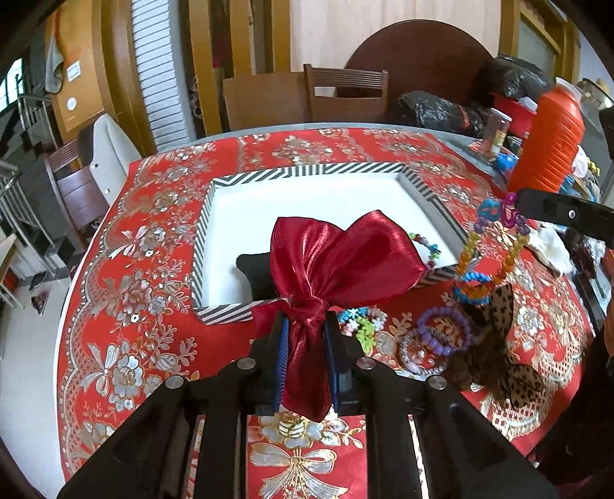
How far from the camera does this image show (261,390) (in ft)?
0.220

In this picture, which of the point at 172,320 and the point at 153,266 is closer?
the point at 172,320

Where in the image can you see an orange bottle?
[549,142]

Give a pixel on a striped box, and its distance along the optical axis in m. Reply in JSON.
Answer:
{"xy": [307, 169], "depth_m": 0.356}

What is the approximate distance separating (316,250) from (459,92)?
62.93 inches

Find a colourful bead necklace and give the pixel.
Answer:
[499, 215]

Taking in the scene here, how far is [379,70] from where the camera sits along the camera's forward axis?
0.859 metres

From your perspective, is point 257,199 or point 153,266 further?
point 257,199

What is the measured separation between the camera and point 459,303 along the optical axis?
0.235m

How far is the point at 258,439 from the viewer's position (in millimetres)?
151

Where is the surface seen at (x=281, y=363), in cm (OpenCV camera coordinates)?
(-1.0, 4.1, 8.5)

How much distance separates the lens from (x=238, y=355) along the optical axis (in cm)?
20.2

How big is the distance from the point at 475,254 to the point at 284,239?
9.77 inches

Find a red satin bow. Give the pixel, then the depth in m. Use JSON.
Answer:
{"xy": [338, 257], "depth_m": 0.114}

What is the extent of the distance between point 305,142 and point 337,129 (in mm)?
113

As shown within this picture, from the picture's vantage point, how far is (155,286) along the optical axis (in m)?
0.248

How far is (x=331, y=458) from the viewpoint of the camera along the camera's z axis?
0.141 m

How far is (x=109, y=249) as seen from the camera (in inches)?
11.41

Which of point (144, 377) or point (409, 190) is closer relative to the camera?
point (144, 377)

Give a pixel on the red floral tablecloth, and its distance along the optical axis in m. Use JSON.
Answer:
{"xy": [134, 288], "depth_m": 0.245}

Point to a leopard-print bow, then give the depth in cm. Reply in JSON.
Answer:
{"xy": [499, 346], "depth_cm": 17.1}

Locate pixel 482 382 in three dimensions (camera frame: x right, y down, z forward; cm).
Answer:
(17.6, 12.5, 16.2)

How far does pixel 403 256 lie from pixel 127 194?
0.548 meters
